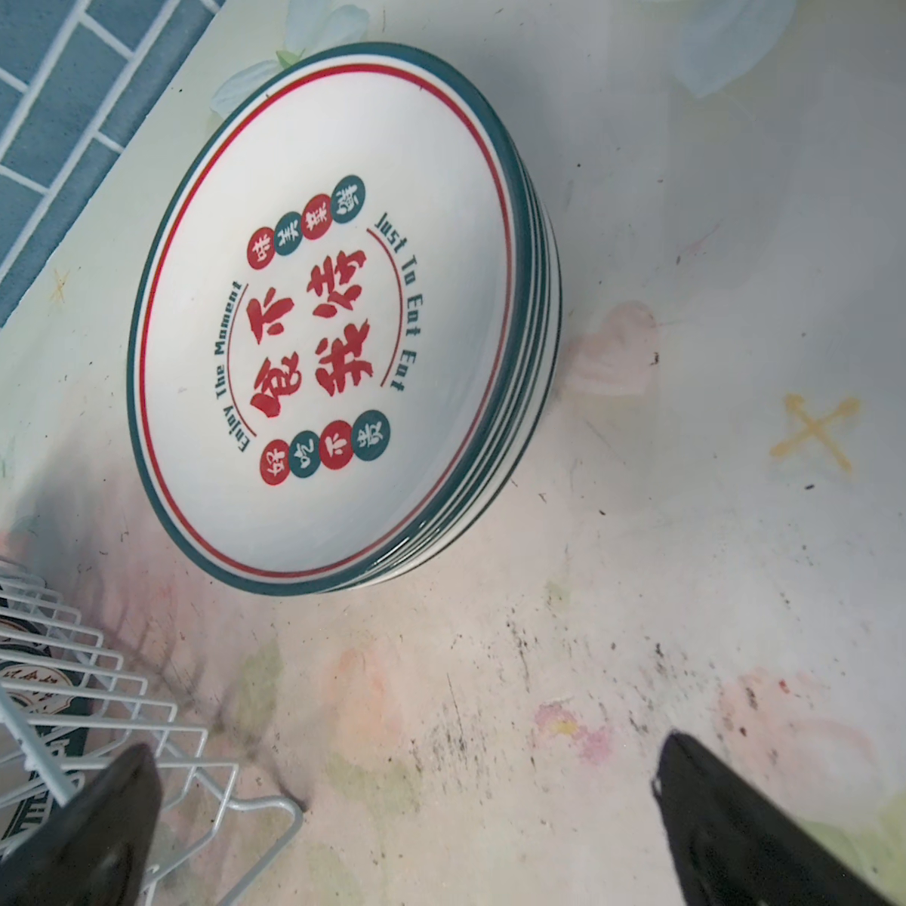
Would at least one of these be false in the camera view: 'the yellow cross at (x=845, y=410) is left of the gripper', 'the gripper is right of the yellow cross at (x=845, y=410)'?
yes

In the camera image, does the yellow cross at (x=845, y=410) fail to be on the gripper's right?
no

